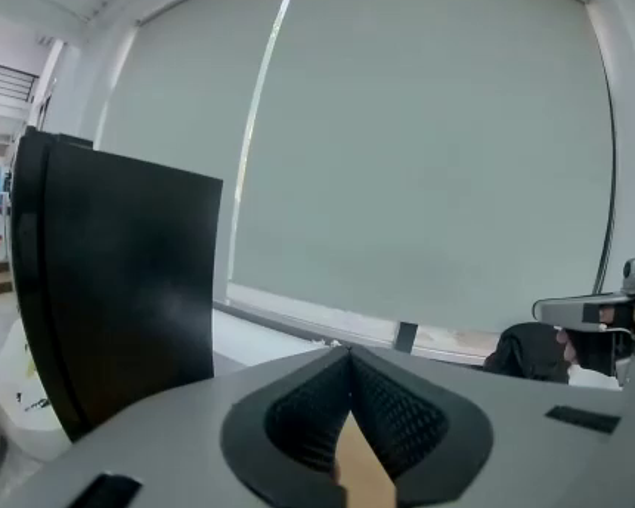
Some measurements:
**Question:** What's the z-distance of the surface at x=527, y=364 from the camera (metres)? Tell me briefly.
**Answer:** Close to 0.554 m.

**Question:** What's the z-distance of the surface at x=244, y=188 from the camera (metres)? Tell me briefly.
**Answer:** Close to 0.949 m.

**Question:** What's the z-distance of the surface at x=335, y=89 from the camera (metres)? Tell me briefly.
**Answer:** Close to 0.773 m.

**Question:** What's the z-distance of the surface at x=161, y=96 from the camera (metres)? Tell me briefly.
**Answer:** Close to 1.087 m.

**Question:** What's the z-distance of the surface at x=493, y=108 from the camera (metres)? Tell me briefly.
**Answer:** Close to 0.594 m.

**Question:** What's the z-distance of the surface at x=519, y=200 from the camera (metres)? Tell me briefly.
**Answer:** Close to 0.621 m.

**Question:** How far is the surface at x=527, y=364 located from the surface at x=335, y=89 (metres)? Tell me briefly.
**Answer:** I get 1.293 m.

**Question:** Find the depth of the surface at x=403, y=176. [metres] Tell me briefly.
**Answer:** 0.744 m, roughly.

